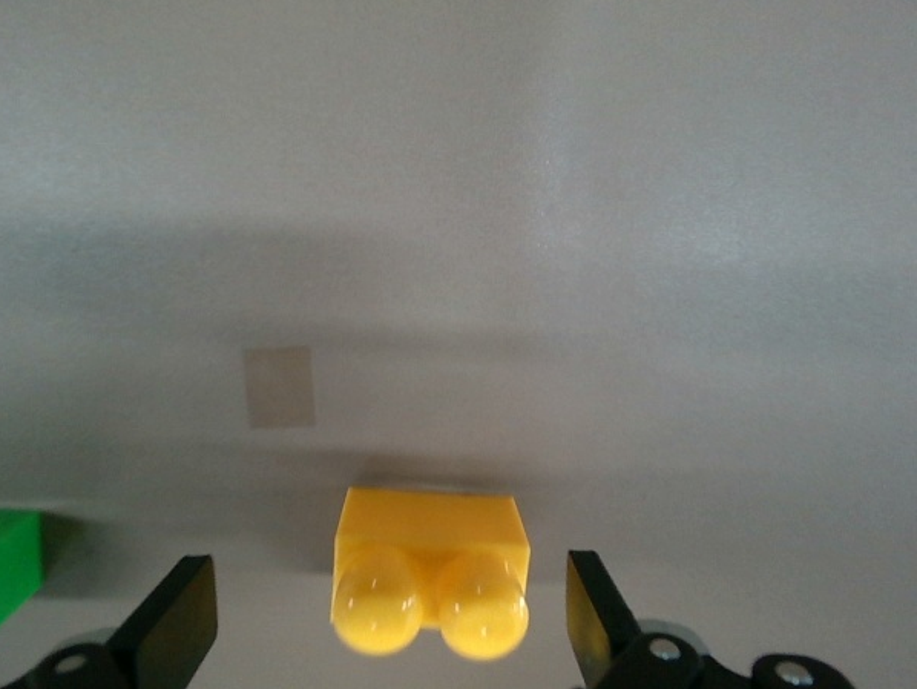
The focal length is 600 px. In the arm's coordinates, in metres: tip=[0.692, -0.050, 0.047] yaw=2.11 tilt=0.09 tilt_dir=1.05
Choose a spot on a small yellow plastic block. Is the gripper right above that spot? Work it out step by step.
Small yellow plastic block: at (423, 559)
Going straight down, the gripper lands at: (396, 479)
Gap right in the image: about 0.008 m
Gap up in the image: about -0.013 m
Image right, in the arm's axes = (cos(yaw), sin(yaw)) = (cos(2.11), sin(2.11)) = (-0.513, 0.858)
Image up, in the arm's axes = (-sin(yaw), cos(yaw)) = (-0.858, -0.513)
Move = gap right * image right + gap up * image up = 0.008 * (-0.513, 0.858) + (-0.013) * (-0.858, -0.513) = (0.007, 0.014) m
Target = tip + move = (0.692, -0.050) + (0.007, 0.014) = (0.699, -0.036) m
Length of the move = sqrt(0.007^2 + 0.014^2) = 0.016 m
Lined up (within 0.02 m)? 0.016 < 0.02, so yes
